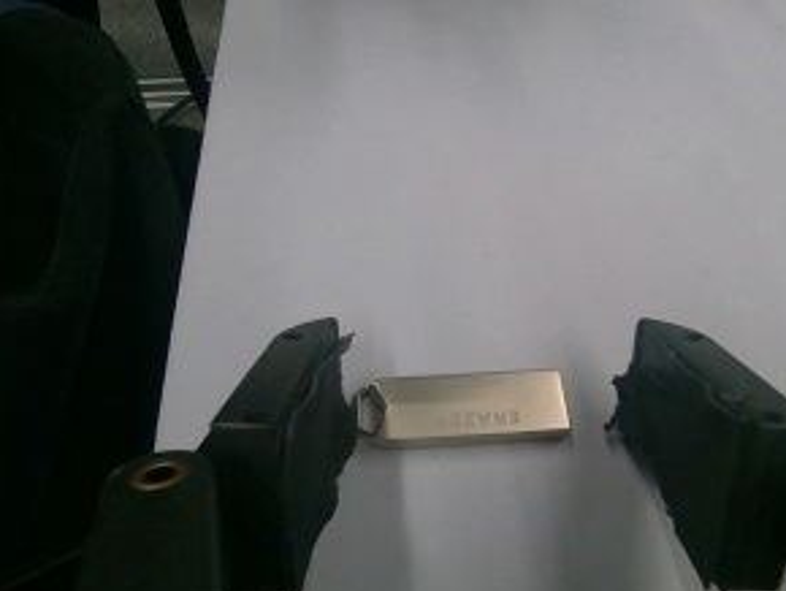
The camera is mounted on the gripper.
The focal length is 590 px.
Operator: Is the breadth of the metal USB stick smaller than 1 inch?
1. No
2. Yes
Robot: 2
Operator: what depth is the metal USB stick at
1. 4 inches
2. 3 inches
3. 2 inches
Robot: 1
